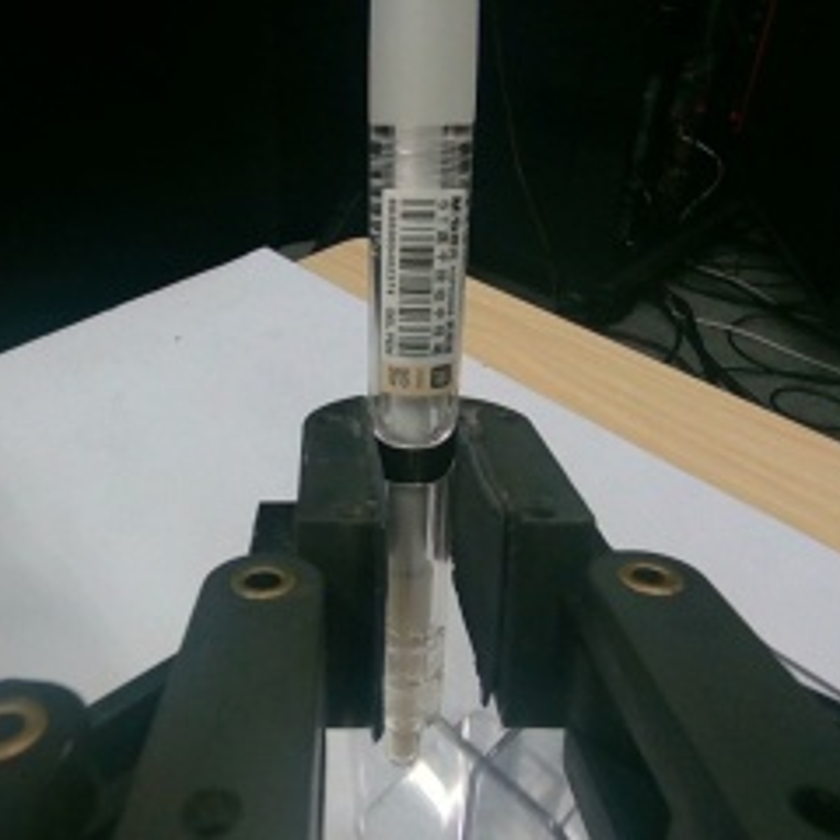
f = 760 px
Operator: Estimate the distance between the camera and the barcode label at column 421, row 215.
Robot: 8 centimetres
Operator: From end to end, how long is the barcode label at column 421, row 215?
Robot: 2 centimetres
